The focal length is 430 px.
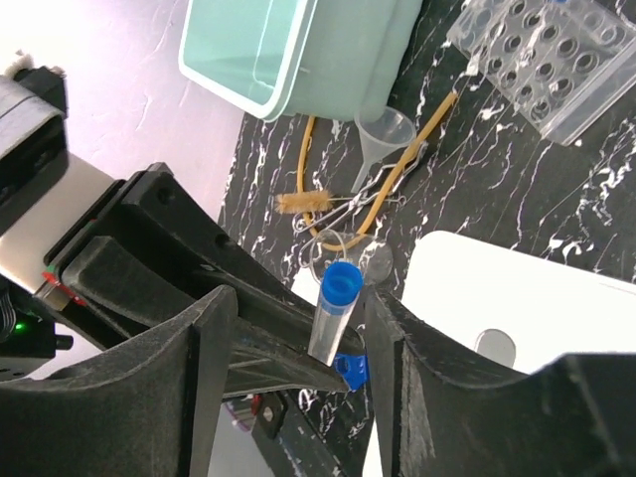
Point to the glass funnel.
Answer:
(383, 134)

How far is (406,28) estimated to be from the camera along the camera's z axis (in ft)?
1.392

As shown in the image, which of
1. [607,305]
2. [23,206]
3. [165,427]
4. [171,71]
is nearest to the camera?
[165,427]

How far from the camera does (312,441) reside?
1.779 ft

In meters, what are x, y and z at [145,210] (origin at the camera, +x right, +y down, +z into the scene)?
(-0.071, -0.012, 0.177)

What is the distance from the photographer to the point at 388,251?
1.484 feet

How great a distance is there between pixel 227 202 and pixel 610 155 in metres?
0.606

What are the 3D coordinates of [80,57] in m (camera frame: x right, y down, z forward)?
(-0.344, -0.263, 0.623)

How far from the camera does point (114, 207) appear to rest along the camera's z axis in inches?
7.03

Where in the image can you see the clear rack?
(555, 60)

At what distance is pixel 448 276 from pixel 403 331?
296 mm

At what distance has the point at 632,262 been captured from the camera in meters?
0.277

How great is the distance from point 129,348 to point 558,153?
0.328m

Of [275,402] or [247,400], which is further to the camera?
[247,400]

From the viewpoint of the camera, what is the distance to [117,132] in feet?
2.285

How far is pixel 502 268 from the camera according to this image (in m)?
0.337

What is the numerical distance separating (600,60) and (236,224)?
0.579m

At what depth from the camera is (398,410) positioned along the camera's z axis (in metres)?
0.082

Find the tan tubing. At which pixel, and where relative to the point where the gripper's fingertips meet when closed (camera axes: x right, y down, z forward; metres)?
(420, 134), offset (0.105, -0.118, 0.263)

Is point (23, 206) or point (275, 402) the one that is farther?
point (275, 402)
